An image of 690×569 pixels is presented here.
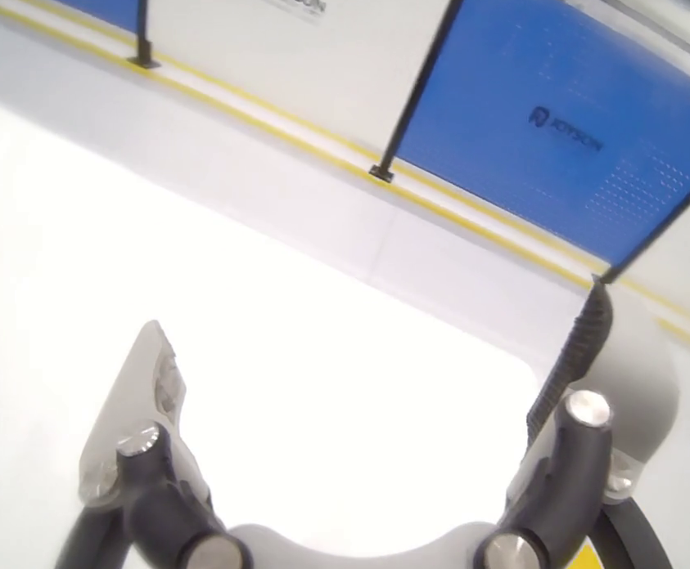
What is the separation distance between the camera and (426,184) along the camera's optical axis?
7.078ft

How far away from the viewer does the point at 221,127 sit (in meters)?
1.948

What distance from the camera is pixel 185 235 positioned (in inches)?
18.58

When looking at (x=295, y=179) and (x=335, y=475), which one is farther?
(x=295, y=179)

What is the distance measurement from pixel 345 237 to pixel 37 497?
56.78 inches

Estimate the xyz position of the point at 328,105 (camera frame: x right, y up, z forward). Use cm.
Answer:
(-8.5, 94.2, 209.5)

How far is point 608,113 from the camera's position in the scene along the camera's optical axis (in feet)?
5.588

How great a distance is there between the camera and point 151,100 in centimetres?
193.4

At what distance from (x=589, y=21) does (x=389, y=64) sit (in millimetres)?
879

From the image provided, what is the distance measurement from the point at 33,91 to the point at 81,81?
0.755ft

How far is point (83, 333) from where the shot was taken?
0.348 m

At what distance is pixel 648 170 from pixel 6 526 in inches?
94.06

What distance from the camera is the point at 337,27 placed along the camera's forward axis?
186.1 cm

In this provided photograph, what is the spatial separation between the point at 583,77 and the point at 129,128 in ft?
6.518

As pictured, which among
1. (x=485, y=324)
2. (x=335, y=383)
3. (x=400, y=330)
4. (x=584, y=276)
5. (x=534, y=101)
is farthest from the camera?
(x=584, y=276)

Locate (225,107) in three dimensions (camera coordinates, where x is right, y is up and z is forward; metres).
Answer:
(-0.608, 0.904, 2.071)

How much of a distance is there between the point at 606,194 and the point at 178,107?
2.171 metres

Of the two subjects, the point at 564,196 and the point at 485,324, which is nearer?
the point at 485,324

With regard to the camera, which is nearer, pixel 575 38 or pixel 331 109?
pixel 575 38

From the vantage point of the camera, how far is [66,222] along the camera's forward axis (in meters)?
0.432

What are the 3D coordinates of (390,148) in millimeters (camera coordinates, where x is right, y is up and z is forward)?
(243, 724, 2095)

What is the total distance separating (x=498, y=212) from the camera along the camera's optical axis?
2128mm

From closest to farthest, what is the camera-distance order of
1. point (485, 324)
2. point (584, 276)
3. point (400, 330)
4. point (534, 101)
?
point (400, 330)
point (485, 324)
point (534, 101)
point (584, 276)
